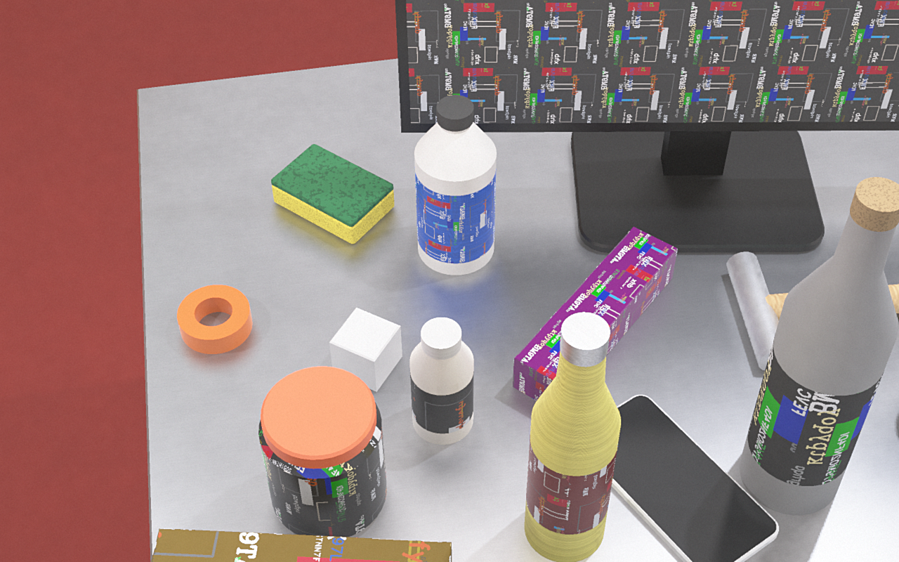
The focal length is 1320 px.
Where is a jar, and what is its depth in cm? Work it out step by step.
Pixel: (323, 452)
Edges: (263, 457), (383, 447)
Size in pixels = √((383 - 263)² + (457 - 447)²) = 120 px
Real size ≈ 8.5 cm
Distance from the camera = focal length × real size / size in pixels = 1320 × 8.5 / 120 = 93.5 cm
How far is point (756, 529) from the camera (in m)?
0.98
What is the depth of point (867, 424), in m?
1.05
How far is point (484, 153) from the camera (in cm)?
108.0
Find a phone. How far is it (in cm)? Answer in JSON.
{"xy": [685, 489], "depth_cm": 100.0}
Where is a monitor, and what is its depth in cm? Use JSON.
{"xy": [669, 89], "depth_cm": 113.6}
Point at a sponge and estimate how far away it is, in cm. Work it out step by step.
Pixel: (333, 193)
Edges: (286, 167), (381, 218)
Size in pixels = √((381 - 286)² + (218 - 167)²) = 108 px
Real size ≈ 10.1 cm
Distance from the camera = focal length × real size / size in pixels = 1320 × 10.1 / 108 = 123.4 cm
